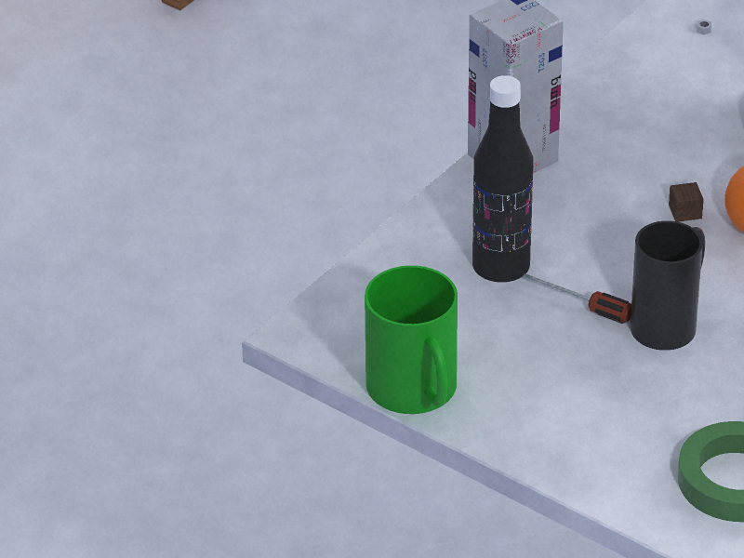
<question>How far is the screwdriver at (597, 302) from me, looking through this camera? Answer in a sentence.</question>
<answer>It's roughly 3.1 meters from the lens.</answer>
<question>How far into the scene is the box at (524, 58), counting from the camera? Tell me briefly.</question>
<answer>Maybe 3.2 meters.</answer>
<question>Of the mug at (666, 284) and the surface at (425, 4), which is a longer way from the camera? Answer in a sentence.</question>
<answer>The surface at (425, 4) is deeper.</answer>
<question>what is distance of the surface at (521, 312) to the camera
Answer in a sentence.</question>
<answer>The camera is 3.2 meters from the surface at (521, 312).</answer>
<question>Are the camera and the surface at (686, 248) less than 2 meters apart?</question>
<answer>No.</answer>
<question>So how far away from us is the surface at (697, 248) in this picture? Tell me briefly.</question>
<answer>Looks like 3.1 meters.</answer>
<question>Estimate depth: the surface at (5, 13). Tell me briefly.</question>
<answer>Looks like 5.2 meters.</answer>
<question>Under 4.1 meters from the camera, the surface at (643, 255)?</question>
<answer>Yes.</answer>
